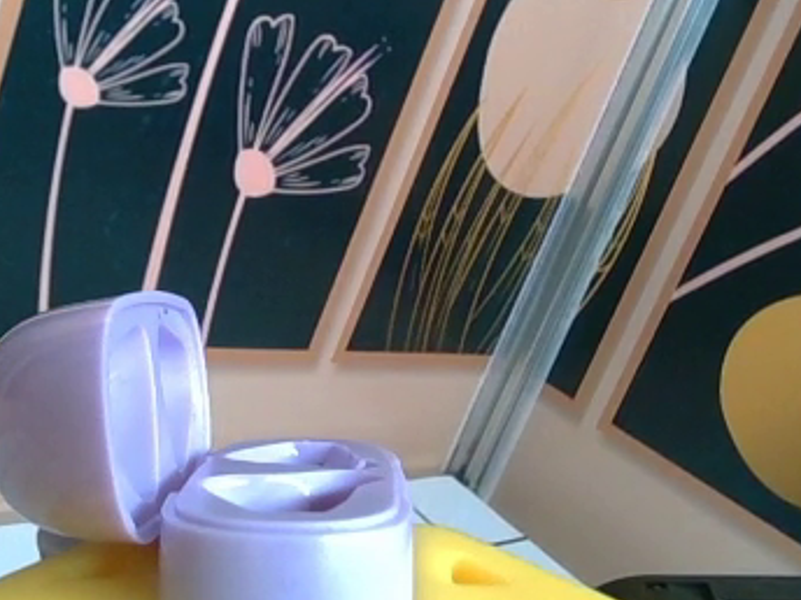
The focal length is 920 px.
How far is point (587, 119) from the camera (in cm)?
84.2
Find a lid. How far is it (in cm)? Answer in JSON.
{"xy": [91, 396], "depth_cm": 7.3}
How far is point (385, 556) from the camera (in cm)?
6.8
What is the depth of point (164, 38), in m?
0.548
